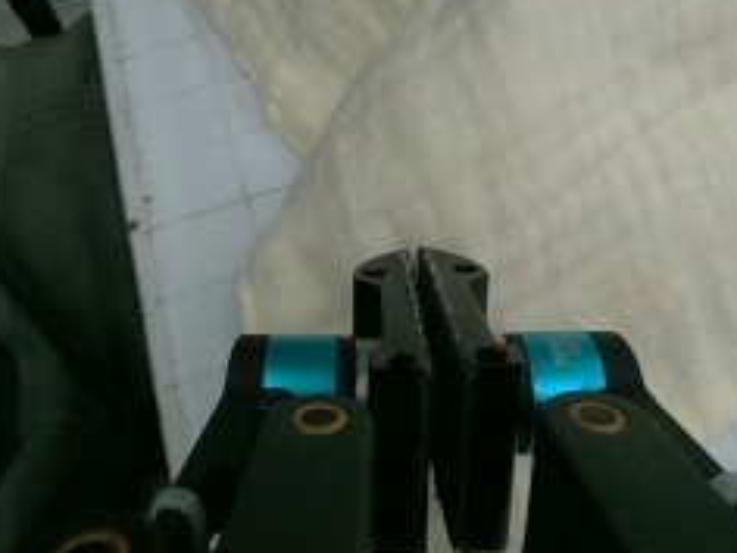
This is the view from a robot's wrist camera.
Question: Looking at this photo, what's the depth of pixel (529, 385)? Answer in a sentence.
Answer: The z-distance from the camera to pixel (529, 385) is 0.080 metres.

Question: For pixel (176, 60) and pixel (488, 179), how much farther from the camera is the first? Answer in a sentence.
Answer: Relative to pixel (488, 179), pixel (176, 60) is further back by 0.035 metres.

Question: Tell me by how much pixel (85, 310) is farther from the camera than pixel (232, 189). Answer in a sentence.
Answer: In this image, pixel (85, 310) is behind pixel (232, 189) by roughly 0.101 metres.

Question: Which one is more in the foreground, pixel (42, 214) or pixel (132, 7)? Answer in a sentence.
Answer: Between pixel (42, 214) and pixel (132, 7), the lens is nearest to pixel (132, 7).

Question: If I drew a straight line from pixel (176, 60) to pixel (488, 179), how long would it be? Answer in a sentence.
Answer: The distance of pixel (176, 60) from pixel (488, 179) is about 0.092 metres.

